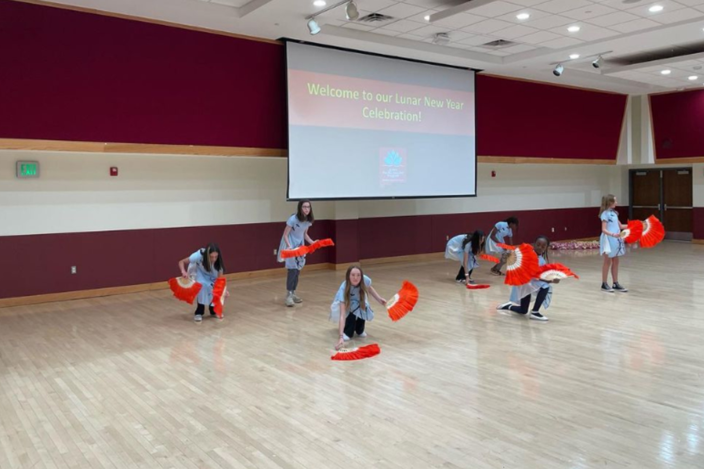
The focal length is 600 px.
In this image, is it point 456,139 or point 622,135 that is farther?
point 622,135

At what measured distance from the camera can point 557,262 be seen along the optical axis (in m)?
12.3

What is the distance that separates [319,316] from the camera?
24.2ft

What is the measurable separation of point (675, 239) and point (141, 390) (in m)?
15.8

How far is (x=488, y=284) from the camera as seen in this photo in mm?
9523

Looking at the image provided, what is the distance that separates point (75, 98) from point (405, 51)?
550 cm

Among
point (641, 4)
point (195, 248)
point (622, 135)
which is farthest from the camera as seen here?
point (622, 135)

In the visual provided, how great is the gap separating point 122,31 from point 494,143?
793 centimetres

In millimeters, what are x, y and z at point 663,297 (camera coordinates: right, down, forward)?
(4273, 871, 8242)

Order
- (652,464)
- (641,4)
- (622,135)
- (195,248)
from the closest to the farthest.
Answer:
(652,464)
(641,4)
(195,248)
(622,135)

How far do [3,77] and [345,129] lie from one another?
5.15 metres

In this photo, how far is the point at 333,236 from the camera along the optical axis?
11.5 meters

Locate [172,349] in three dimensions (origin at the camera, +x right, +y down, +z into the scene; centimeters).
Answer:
(-176, 114, 591)

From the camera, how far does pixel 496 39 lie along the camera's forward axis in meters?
10.1

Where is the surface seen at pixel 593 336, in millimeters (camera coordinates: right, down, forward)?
(2463, 1043, 6125)

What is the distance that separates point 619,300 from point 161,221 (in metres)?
6.93

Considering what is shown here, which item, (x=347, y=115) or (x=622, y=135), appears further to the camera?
(x=622, y=135)

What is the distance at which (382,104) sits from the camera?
10898mm

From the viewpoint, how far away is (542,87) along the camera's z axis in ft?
45.8

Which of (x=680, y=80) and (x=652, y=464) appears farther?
(x=680, y=80)

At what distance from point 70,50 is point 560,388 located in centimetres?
724

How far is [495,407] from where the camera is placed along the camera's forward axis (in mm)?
4168

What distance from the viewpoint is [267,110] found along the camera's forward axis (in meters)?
9.77
